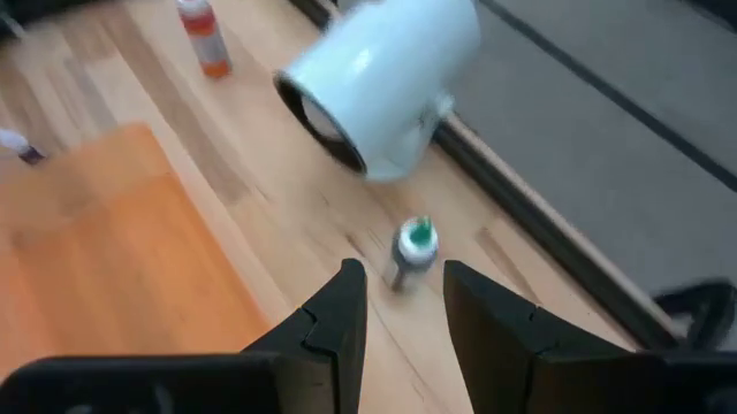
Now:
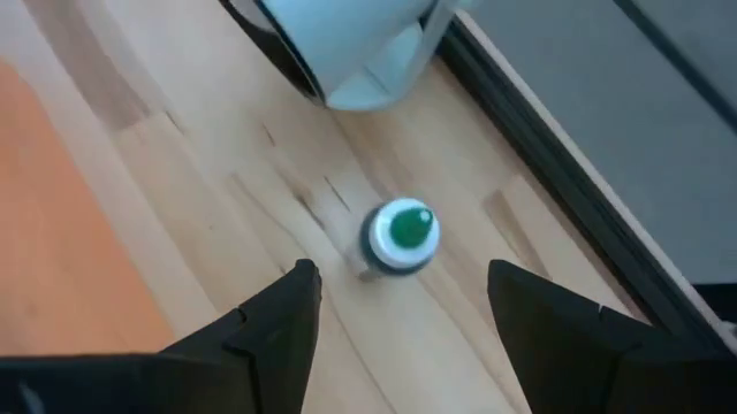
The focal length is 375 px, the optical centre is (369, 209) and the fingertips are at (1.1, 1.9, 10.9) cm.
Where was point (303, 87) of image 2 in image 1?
[349, 167]
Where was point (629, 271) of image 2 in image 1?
[591, 284]
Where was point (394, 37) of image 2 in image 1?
[404, 135]
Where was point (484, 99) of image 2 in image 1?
[468, 168]
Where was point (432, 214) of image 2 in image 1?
[431, 225]
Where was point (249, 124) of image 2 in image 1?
[310, 192]
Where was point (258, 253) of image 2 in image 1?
[323, 276]
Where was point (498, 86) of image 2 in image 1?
[475, 159]
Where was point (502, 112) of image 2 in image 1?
[479, 174]
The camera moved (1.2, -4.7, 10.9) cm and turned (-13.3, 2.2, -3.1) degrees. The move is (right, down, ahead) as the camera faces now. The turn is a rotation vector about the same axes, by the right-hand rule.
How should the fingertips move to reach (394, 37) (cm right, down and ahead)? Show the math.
In image 1: (404, 135)
Lens distortion: small
Corrected for the turn = (404, 135) rotated by (13.3, -2.2, 3.1) degrees = (398, 41)
Disparity in x = 398 − 394 = 4 px, too small to triangulate
Estimated depth ≈ 17.2 cm
Right of the camera = (x − centre x) × depth ÷ focal length = (394 − 369) × 17.2 ÷ 375 = 1.1 cm
Down from the camera = (y − centre y) × depth ÷ focal length = (37 − 209) × 17.2 ÷ 375 = -7.9 cm
From the fingertips = (right, down, depth) − fingertips = (1.1, -7.9, 17.2) − (1.1, 1.9, 10.9) = (0.0, -9.8, 6.3) cm
Is that point where the fingertips would close? no
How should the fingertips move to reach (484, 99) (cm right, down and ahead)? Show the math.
In image 1: (468, 168)
Lens distortion: small
Corrected for the turn = (468, 168) rotated by (13.3, -2.2, 3.1) degrees = (462, 82)
Disparity in x = 462 − 484 = -22 px
Pixels from centre = 462 − 369 = 93 px
Depth = (focal length × move right − pixels from centre × move ahead) ÷ disparity = (375 × 1.2 − 93 × 10.9) ÷ (-22) = (450 − 1013.7) ÷ (-22) = -563.7 ÷ (-22) = 25.6 cm
Right of the camera = (x − centre x) × depth ÷ focal length = (484 − 369) × 25.6 ÷ 375 = 7.9 cm
Down from the camera = (y − centre y) × depth ÷ focal length = (99 − 209) × 25.6 ÷ 375 = -7.5 cm
From the fingertips = (right, down, depth) − fingertips = (7.9, -7.5, 25.6) − (1.1, 1.9, 10.9) = (6.8, -9.4, 14.7) cm
Is that point where the fingertips would close? no
